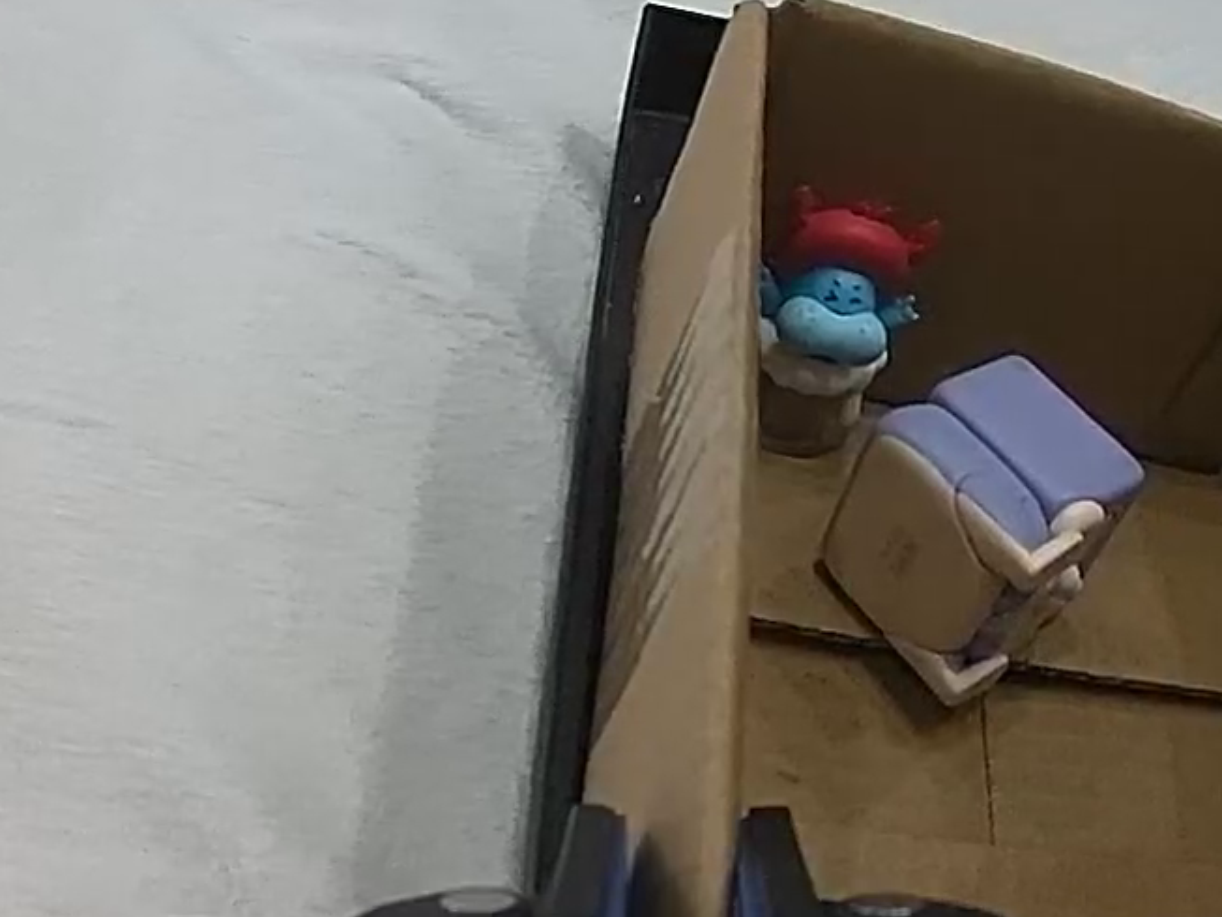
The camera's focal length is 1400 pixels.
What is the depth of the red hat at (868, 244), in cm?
28.4
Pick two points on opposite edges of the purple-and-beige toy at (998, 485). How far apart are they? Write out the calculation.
True size ≈ 5.7 cm
Opposite edges: (870, 620), (1075, 405)
Size in pixels = √((1075 - 870)² + (620 - 405)²) = 297 px
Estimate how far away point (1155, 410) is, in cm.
31.6
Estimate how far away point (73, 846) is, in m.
0.226
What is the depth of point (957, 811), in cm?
26.1
